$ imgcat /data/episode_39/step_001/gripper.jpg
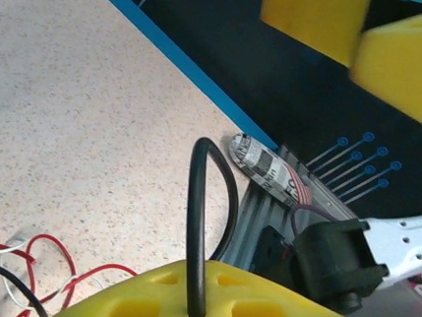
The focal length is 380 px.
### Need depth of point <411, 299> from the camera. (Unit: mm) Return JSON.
{"value_mm": 730}

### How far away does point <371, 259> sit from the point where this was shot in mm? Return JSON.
{"value_mm": 389}

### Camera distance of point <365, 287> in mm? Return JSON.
{"value_mm": 376}

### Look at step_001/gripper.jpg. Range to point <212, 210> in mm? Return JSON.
{"value_mm": 507}

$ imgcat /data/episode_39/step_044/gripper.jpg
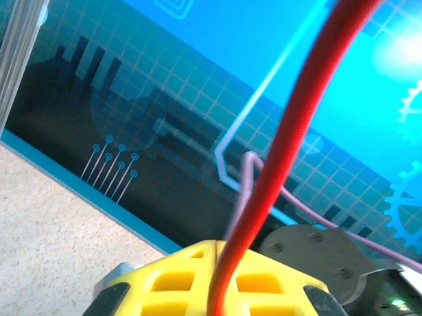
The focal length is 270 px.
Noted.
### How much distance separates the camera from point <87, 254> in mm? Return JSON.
{"value_mm": 492}

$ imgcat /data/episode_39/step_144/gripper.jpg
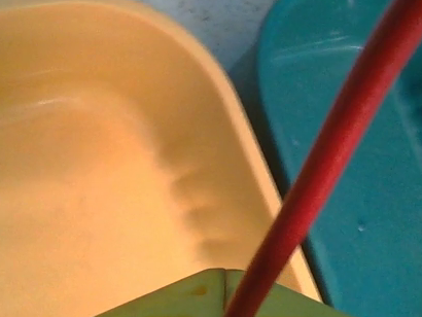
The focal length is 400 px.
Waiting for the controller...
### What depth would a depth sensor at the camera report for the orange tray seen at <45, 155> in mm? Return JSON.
{"value_mm": 167}

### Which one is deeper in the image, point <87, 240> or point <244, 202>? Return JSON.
{"value": "point <87, 240>"}

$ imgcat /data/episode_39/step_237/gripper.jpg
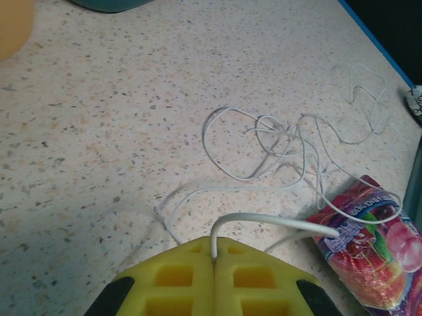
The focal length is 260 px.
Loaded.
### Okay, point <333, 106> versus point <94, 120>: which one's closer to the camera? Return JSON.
{"value": "point <94, 120>"}

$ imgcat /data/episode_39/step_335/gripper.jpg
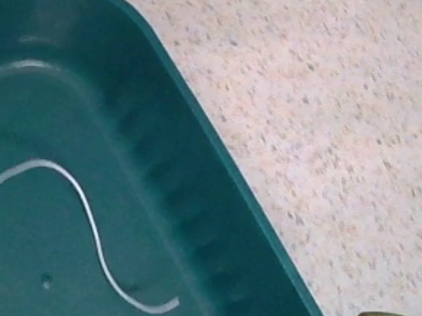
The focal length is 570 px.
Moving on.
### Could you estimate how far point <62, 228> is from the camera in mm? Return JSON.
{"value_mm": 275}

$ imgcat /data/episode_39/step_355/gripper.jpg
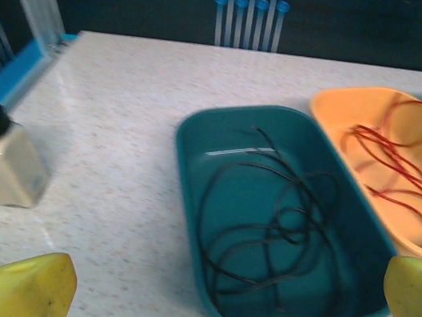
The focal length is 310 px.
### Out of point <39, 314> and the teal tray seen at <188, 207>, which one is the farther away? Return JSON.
{"value": "teal tray seen at <188, 207>"}

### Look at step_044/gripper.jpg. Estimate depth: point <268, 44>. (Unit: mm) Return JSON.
{"value_mm": 515}

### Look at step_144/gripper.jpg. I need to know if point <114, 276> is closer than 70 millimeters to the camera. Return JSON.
{"value": false}

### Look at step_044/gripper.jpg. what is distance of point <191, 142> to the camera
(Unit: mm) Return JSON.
{"value_mm": 597}

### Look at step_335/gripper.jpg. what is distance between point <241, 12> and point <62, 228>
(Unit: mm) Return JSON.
{"value_mm": 188}

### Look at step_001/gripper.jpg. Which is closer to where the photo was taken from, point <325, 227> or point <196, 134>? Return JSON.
{"value": "point <325, 227>"}

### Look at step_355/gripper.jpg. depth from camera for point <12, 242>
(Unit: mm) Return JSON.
{"value_mm": 302}

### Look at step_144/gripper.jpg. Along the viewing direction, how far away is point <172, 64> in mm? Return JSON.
{"value_mm": 141}

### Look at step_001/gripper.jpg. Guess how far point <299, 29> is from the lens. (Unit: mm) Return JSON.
{"value_mm": 194}

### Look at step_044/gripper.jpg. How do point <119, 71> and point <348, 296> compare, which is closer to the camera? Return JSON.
{"value": "point <348, 296>"}

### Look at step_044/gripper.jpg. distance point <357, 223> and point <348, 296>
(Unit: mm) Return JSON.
{"value_mm": 515}

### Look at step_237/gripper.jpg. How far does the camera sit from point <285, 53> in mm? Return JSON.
{"value_mm": 301}

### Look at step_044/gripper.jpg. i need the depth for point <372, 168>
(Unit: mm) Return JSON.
{"value_mm": 545}

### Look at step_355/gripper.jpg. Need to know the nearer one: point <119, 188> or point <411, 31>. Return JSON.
{"value": "point <119, 188>"}

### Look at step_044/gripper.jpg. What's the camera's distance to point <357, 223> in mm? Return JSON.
{"value_mm": 582}

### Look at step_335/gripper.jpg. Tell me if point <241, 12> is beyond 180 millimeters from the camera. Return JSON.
{"value": true}

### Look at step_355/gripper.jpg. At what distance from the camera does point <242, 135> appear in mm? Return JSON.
{"value_mm": 382}

